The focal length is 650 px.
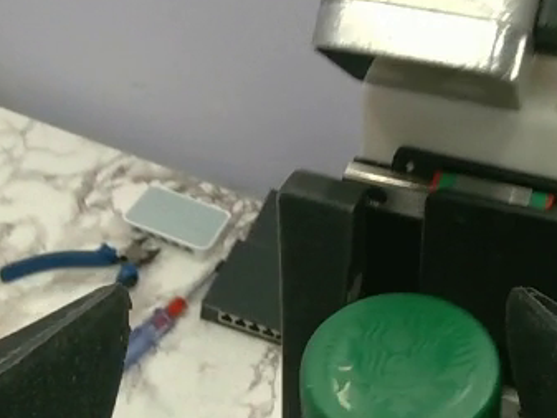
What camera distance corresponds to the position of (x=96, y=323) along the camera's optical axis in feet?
0.428

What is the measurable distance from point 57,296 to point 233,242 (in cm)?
19.6

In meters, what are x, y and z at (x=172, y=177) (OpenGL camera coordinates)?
(-0.129, 0.039, -0.820)

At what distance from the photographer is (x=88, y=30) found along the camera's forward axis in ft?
2.624

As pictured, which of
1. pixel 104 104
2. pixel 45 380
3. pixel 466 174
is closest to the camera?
pixel 45 380

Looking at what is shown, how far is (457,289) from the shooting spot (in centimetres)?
16.3

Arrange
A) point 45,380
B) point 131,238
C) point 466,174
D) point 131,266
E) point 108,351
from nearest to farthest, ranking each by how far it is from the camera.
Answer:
point 45,380
point 108,351
point 466,174
point 131,266
point 131,238

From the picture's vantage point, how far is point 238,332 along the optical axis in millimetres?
659

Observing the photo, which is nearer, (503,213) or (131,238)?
(503,213)

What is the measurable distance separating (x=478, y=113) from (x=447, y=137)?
0.010 metres

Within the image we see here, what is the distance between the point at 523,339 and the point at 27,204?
701 millimetres

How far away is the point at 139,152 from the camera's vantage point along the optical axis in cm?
89.0

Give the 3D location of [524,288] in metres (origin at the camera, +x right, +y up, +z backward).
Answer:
(0.056, -0.018, -0.142)

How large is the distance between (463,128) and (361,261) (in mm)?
42

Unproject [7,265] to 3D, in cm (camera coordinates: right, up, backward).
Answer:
(-27.1, -5.7, -68.0)

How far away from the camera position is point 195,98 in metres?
0.805

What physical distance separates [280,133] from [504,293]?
2.125ft

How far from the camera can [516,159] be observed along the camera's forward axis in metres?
0.152

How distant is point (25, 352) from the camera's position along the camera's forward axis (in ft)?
0.350

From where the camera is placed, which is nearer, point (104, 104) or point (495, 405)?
point (495, 405)

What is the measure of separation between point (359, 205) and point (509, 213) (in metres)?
0.036

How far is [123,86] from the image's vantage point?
83.3cm

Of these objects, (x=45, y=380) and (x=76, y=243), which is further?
(x=76, y=243)
